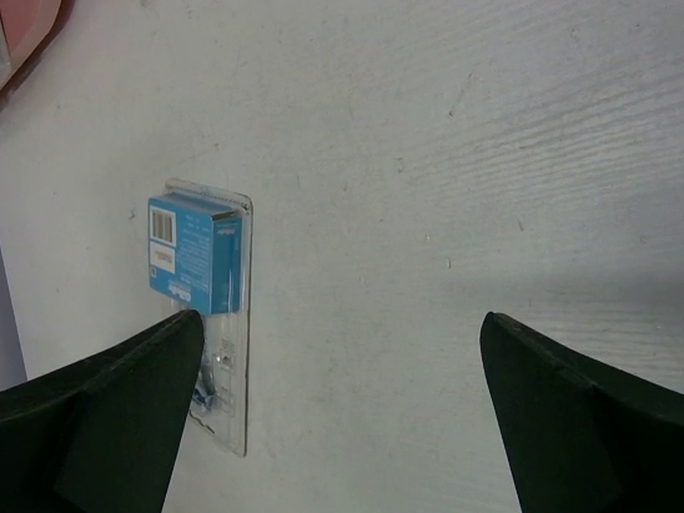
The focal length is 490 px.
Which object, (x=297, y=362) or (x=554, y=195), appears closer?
(x=554, y=195)

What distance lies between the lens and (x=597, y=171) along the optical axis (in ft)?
0.598

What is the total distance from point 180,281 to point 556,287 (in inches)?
9.80

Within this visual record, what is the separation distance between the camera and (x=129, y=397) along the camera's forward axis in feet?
0.328

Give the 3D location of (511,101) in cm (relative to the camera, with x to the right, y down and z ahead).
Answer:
(6.9, -6.3, 19.9)

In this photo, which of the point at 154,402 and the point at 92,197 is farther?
the point at 92,197

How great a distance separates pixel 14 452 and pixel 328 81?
0.231 meters

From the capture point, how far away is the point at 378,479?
0.918 ft

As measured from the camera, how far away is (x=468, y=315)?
0.227 metres

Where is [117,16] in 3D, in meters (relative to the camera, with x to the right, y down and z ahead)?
(-0.179, -0.192, 0.388)

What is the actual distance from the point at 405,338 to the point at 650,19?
0.550 feet

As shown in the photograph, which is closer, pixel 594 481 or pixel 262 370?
pixel 594 481

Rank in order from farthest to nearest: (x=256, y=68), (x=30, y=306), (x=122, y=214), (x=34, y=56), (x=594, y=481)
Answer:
(x=30, y=306), (x=34, y=56), (x=122, y=214), (x=256, y=68), (x=594, y=481)

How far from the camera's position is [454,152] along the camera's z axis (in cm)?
21.9

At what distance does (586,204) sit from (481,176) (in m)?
0.045

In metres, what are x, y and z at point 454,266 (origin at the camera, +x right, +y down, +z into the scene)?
(0.052, 0.005, 0.228)

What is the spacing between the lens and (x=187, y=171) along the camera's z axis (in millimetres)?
357

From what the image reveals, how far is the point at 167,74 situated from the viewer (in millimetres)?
356

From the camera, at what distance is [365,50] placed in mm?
242

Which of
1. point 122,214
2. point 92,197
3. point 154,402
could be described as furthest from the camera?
point 92,197

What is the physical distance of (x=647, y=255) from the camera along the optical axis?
17.6cm

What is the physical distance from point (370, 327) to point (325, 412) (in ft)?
0.232

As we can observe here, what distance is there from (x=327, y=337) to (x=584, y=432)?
8.37 inches
